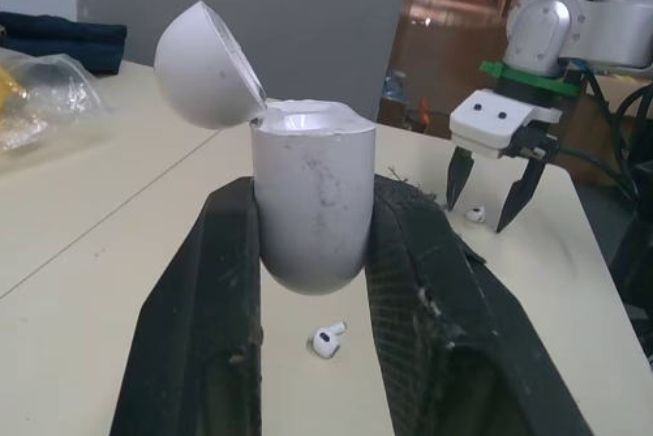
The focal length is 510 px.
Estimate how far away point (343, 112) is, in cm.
8.5
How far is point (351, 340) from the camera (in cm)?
28.4
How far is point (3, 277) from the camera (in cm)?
30.5
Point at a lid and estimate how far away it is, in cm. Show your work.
Pixel: (207, 82)
Edges: (171, 23), (236, 124)
Apparent span = sqrt((236 - 171)^2 + (124 - 23)^2) = 120 px
True span ≈ 2.0 cm
Depth = focal length * true span / apparent span = 510 * 2.0 / 120 = 8.5 cm
